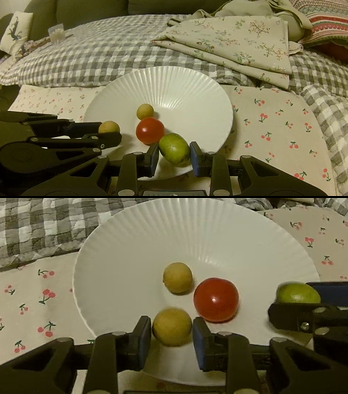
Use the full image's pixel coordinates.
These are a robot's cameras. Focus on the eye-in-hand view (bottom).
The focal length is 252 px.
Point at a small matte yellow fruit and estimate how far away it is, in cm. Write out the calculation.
Location: (177, 278)
Endpoints: (173, 262), (181, 295)
Size in the image = √((181 - 173)² + (295 - 262)²) = 34 px
Physical size ≈ 3.0 cm
Depth = focal length × physical size / size in the image = 252 × 3.0 / 34 = 22.2 cm
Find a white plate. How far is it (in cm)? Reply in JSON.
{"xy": [209, 239], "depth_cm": 26.8}
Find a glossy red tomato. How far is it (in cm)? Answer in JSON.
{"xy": [216, 299], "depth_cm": 19.1}
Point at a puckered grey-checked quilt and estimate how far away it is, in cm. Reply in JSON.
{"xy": [6, 198], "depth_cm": 24.7}
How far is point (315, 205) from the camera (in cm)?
35.3
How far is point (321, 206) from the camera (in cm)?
35.7
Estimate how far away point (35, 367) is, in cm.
7.7
